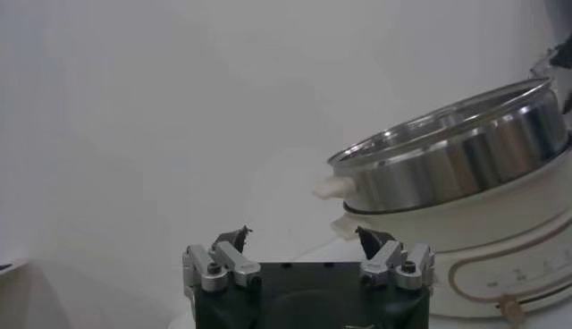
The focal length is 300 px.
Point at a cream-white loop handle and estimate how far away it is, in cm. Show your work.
Pixel: (336, 186)
Opposite edges: (314, 188), (355, 186)
Size in the image = sqrt((355 - 314)^2 + (188 - 186)^2) = 41 px
Real size: about 5.4 cm
Depth = focal length * real size / size in the image = 300 * 5.4 / 41 = 39.5 cm
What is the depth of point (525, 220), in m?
0.283
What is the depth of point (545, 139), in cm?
28.5
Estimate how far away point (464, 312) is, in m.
0.306
